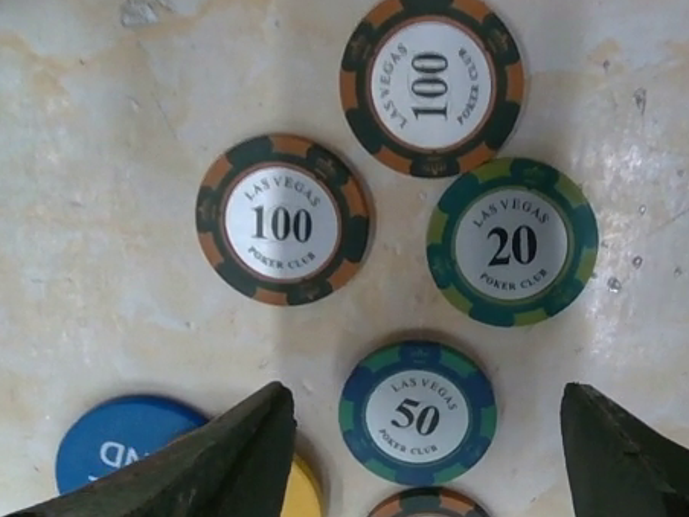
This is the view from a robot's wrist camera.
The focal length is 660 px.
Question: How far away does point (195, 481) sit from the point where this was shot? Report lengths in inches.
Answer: ~3.6 inches

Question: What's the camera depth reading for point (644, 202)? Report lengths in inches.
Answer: ~5.7 inches

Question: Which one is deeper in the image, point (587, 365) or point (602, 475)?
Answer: Point (587, 365)

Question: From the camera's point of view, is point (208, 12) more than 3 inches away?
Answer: Yes

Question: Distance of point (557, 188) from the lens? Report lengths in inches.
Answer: ~5.8 inches

